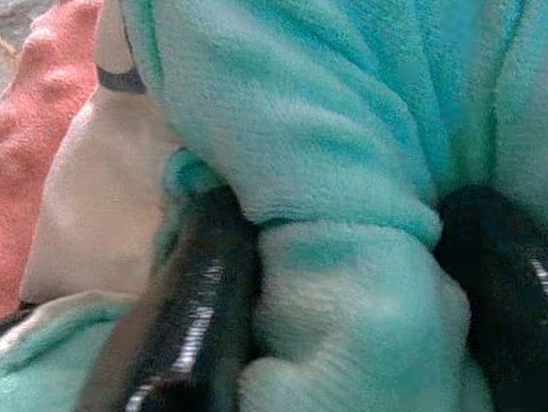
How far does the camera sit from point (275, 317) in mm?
70

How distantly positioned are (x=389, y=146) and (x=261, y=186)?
23mm

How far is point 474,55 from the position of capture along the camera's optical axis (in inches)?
3.32

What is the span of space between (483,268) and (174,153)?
55mm

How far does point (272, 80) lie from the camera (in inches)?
2.95

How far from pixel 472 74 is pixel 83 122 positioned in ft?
0.278

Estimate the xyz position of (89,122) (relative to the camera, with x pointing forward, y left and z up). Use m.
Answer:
(0.118, 0.041, 0.019)

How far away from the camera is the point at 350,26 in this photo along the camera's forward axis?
0.080 meters

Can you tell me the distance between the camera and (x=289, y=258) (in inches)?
2.82

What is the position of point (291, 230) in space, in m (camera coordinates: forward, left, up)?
(0.071, -0.003, -0.003)

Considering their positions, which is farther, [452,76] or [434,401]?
[452,76]

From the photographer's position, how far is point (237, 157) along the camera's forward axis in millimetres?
76

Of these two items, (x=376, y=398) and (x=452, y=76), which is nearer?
(x=376, y=398)

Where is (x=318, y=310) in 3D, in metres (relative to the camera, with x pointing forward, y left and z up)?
(0.066, -0.006, -0.013)

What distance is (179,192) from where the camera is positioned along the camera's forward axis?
0.090 m

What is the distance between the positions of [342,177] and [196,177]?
0.027 metres

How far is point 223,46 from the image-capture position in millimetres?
76

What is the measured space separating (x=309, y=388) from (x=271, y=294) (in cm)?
1.4

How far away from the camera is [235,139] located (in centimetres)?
7.6
